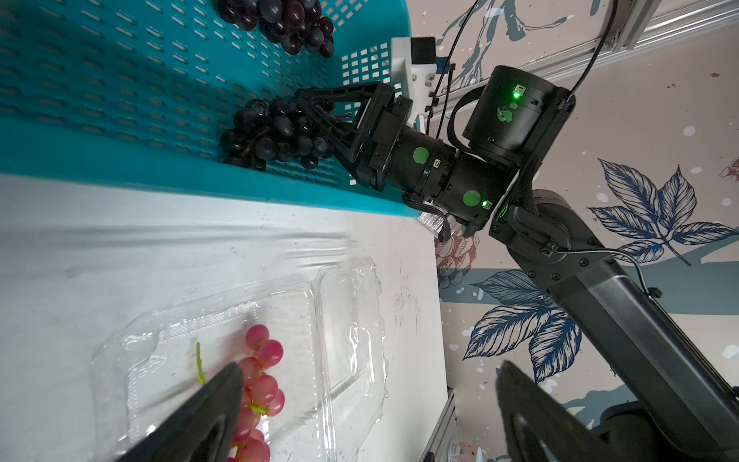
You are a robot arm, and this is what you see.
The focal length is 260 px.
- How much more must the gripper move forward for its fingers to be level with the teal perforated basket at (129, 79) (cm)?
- Approximately 12.4 cm.
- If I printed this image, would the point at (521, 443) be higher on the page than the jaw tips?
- No.
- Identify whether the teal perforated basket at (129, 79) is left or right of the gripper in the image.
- Left.
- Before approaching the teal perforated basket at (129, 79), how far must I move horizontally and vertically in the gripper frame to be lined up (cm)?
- Left by 15.2 cm; up by 9.1 cm.
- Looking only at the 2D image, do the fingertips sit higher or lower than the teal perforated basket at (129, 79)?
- Lower.
